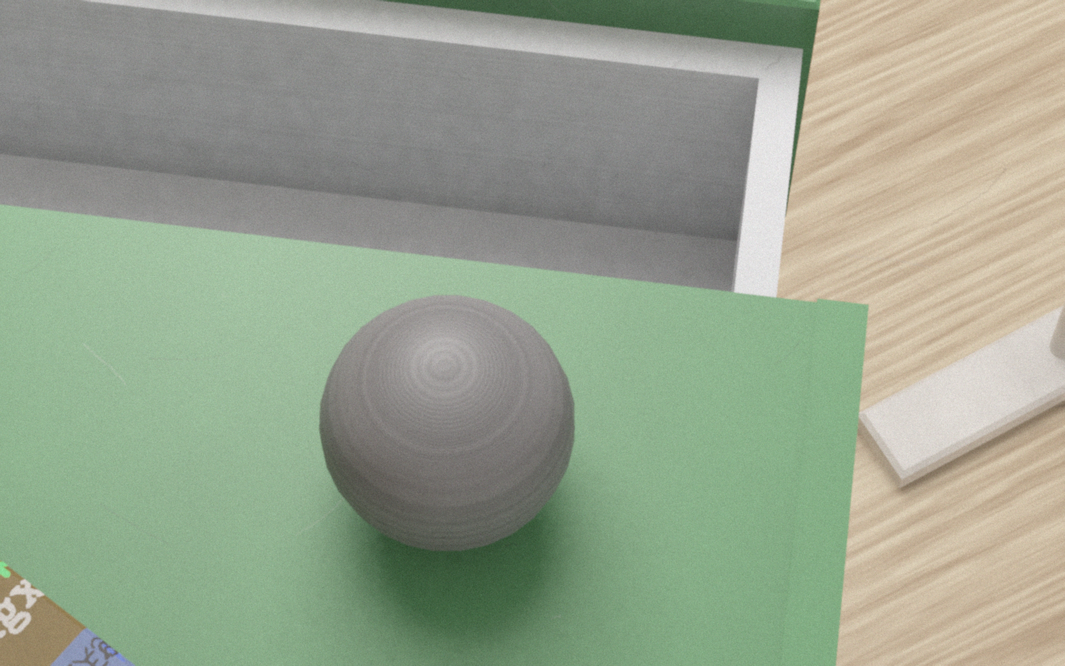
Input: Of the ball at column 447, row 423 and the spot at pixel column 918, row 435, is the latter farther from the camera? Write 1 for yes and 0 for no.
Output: 1
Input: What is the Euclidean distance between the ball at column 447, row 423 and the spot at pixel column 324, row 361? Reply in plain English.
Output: Somewhere around 5.6 centimeters.
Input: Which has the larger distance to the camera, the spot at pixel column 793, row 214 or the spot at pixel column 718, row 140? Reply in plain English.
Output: The spot at pixel column 793, row 214 is further away.
